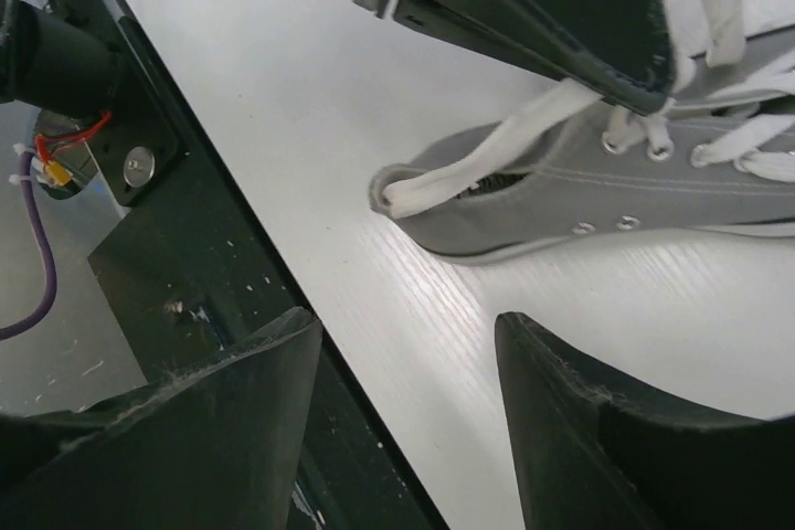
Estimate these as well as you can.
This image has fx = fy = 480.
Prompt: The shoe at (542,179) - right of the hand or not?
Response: Yes

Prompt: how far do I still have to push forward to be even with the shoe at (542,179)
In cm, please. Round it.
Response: 7

